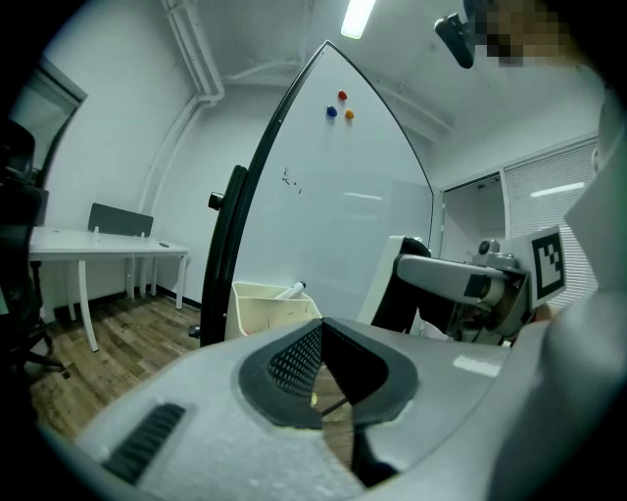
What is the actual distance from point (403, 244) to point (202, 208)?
203.6 centimetres

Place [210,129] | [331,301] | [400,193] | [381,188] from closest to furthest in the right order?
[331,301] → [381,188] → [400,193] → [210,129]

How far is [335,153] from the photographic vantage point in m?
0.297

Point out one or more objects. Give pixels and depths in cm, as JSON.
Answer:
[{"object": "box", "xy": [260, 311], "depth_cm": 18.2}]

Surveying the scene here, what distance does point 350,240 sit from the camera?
1.177 ft

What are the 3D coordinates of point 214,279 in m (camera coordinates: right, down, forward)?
(-0.142, 0.044, 0.176)

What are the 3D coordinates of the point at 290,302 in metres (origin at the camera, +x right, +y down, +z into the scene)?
(-0.041, 0.083, 0.210)

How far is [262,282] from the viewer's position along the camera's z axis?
0.760ft

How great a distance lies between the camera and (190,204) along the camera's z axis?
1438 millimetres

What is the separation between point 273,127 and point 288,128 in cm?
3.0

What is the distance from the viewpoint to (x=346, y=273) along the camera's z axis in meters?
0.365

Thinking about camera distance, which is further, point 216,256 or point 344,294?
point 344,294

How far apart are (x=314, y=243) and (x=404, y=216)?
494mm

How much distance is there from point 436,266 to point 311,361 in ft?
0.386

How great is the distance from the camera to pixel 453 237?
180.7 cm

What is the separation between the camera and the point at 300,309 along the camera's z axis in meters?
0.222

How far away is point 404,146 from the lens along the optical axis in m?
0.554

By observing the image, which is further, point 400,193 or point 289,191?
point 400,193
